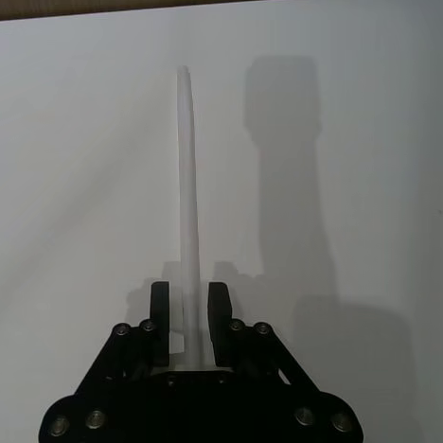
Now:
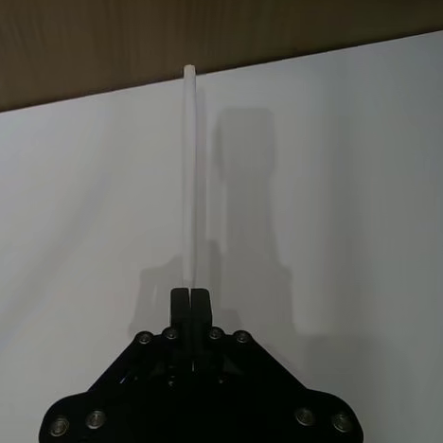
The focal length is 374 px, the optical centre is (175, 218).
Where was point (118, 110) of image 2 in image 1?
[175, 24]
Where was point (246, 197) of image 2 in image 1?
[318, 144]
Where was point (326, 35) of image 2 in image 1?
out of view
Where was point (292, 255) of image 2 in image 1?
[367, 218]
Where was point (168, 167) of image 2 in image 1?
[229, 97]
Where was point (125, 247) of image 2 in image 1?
[172, 184]
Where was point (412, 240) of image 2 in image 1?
out of view
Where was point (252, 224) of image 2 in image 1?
[322, 176]
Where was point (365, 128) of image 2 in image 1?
out of view
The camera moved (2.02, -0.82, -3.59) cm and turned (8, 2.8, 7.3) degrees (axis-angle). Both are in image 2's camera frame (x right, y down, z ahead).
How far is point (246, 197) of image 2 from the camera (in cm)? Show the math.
Same point in image 1: (318, 144)
Lens distortion: small
Corrected for the turn = (318, 144) rotated by (-8, -2.8, -7.3) degrees = (288, 182)
Disparity in x = 288 − 246 = 42 px
Pixels from centre = 288 − 175 = 113 px
Depth = (focal length × move right − pixels from centre × move ahead) / disparity = (374 × 2.02 − 113 × (-3.59)) / 42 = (755.48 − (-405.67)) / 42 = 1161.15 / 42 = 27.6 cm
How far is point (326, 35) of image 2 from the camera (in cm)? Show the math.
Same point in image 1: out of view, so can't triangulate
Depth by eye ≈ 40.5 cm
